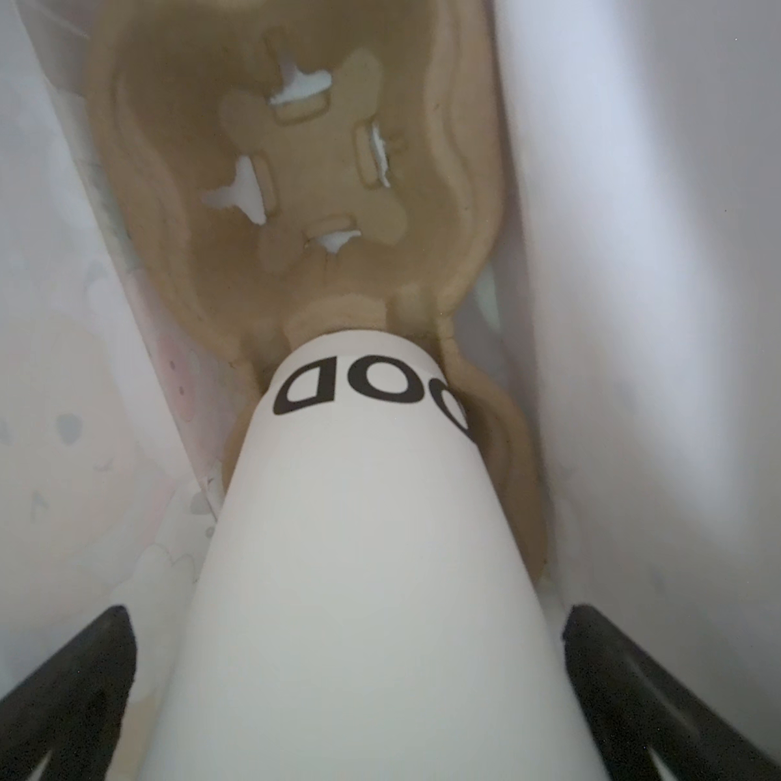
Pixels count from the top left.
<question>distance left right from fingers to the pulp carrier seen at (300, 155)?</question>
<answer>0.5 inches left</answer>
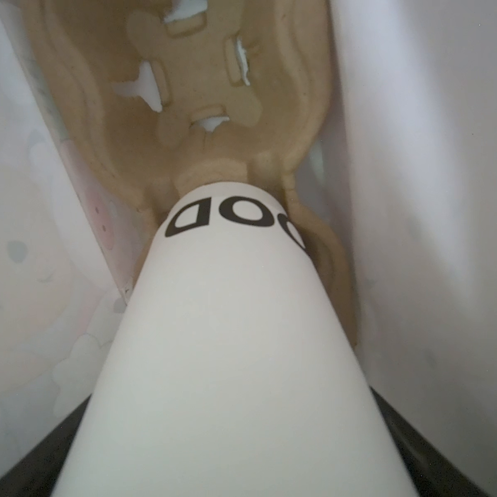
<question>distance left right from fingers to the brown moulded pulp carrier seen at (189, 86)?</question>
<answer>0.7 inches left</answer>
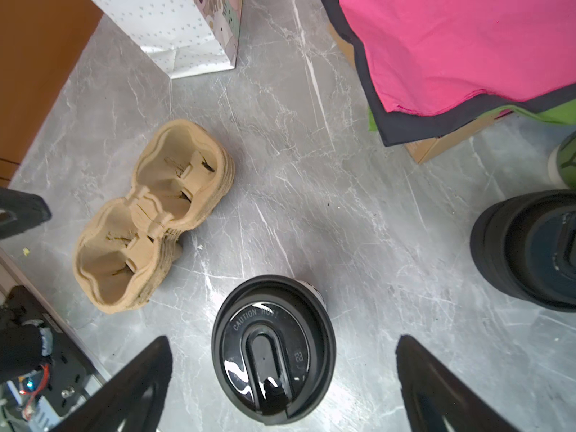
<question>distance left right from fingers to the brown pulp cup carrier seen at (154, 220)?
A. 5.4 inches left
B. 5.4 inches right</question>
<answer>A. 5.4 inches left</answer>
